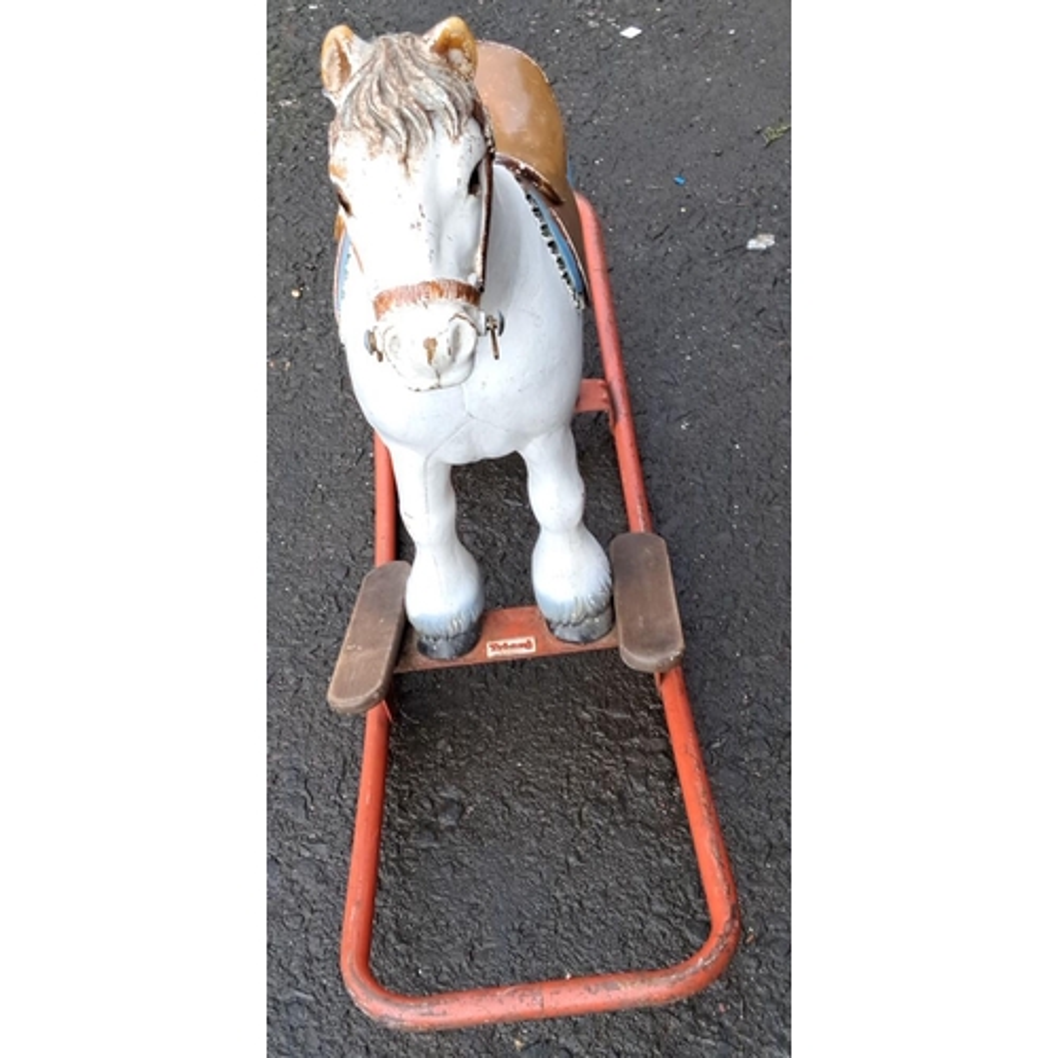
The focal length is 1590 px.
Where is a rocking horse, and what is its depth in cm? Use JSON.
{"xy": [458, 398], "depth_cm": 115.1}
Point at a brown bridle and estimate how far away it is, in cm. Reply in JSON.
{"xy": [453, 284], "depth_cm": 100.5}
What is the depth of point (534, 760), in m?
1.497
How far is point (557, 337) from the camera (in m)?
1.170
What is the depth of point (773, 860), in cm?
143.9
